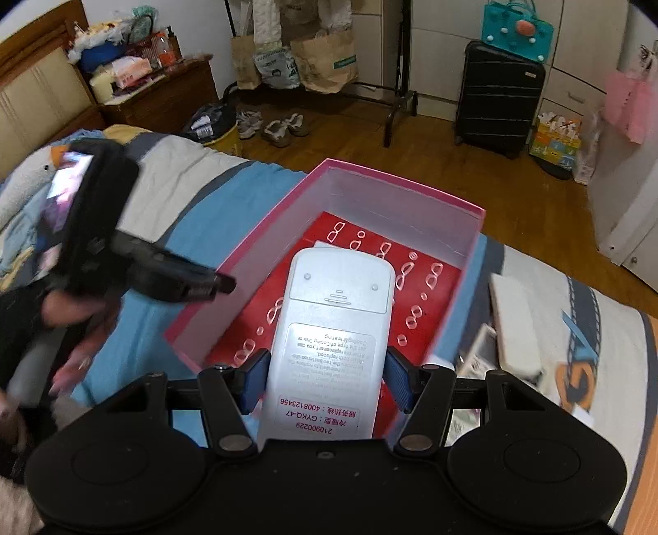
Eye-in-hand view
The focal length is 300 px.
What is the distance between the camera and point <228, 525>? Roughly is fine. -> The depth is 4 cm.
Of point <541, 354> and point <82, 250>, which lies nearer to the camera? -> I'd say point <82, 250>.
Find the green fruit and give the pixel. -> No green fruit in view, so I can't say.
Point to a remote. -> <333, 329>
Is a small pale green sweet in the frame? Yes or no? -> No.
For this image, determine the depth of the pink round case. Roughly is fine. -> I can't find the pink round case in this picture.
